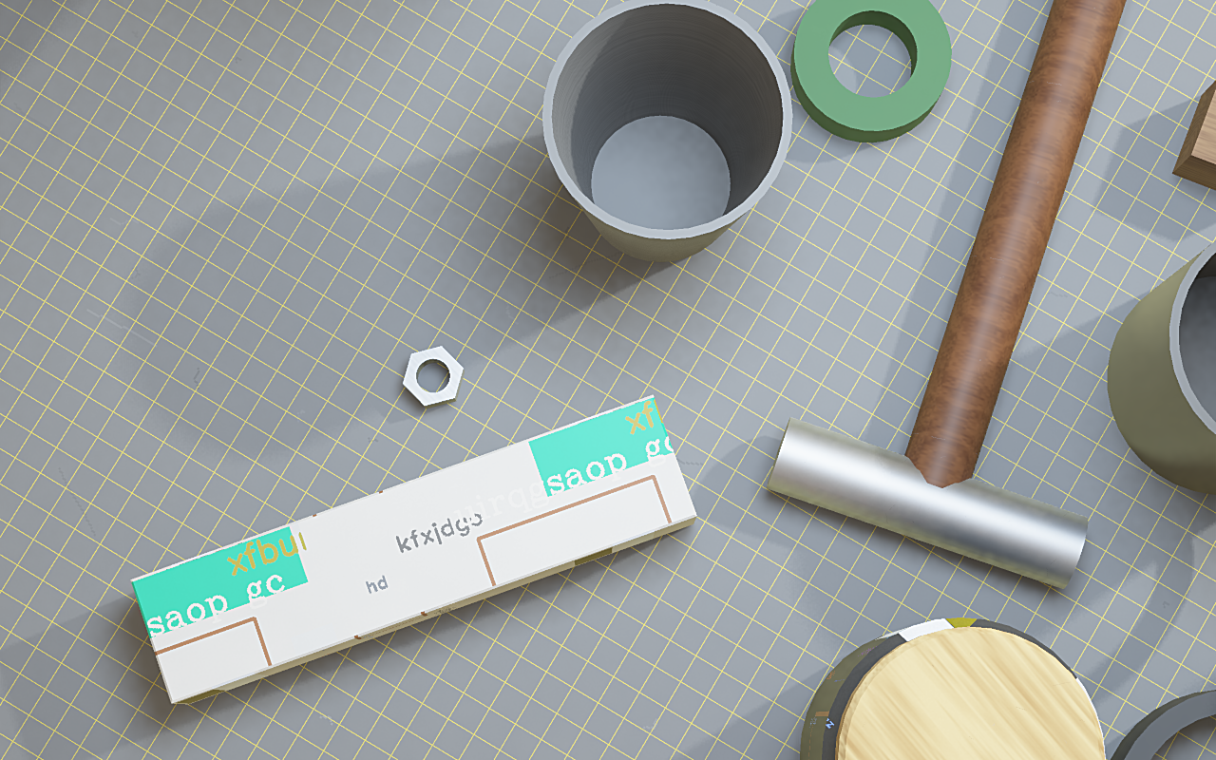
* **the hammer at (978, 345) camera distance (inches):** 35.8
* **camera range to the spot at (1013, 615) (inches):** 36.3
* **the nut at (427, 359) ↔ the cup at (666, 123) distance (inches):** 4.8
